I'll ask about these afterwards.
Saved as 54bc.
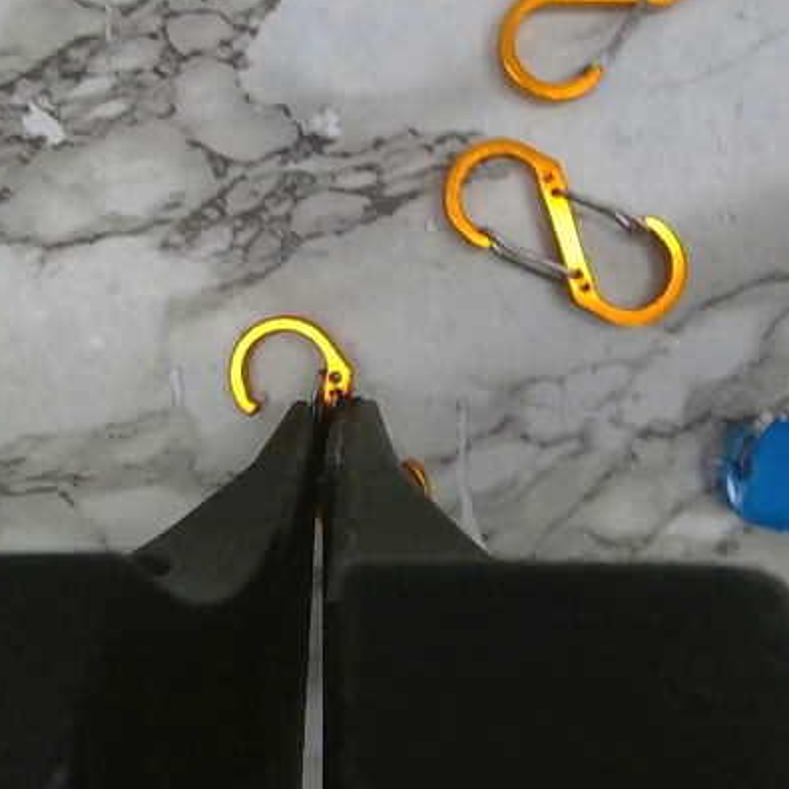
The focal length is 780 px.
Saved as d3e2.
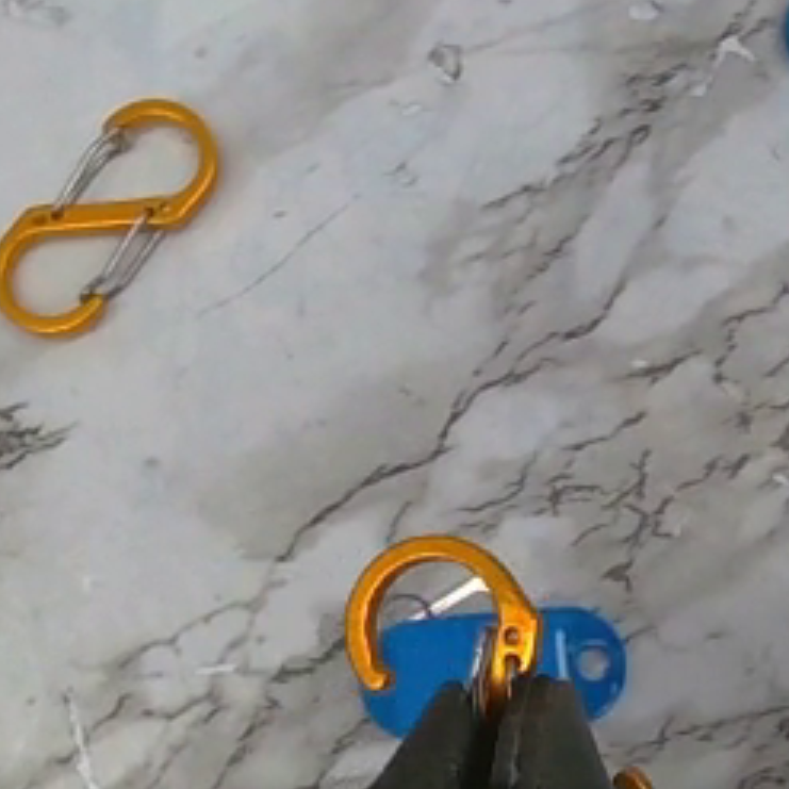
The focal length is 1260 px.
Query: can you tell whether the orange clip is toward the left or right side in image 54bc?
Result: right
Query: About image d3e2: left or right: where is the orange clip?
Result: left
